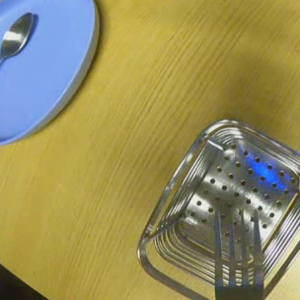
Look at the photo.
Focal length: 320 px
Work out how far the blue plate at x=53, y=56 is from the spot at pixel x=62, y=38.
23 millimetres
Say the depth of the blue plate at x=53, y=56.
322 millimetres
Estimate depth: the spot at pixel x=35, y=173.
331 millimetres
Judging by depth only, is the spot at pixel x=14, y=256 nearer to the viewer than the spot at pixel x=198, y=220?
no
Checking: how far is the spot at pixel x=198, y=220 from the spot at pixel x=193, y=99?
118 millimetres
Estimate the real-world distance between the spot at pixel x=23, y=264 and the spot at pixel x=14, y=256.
17 millimetres
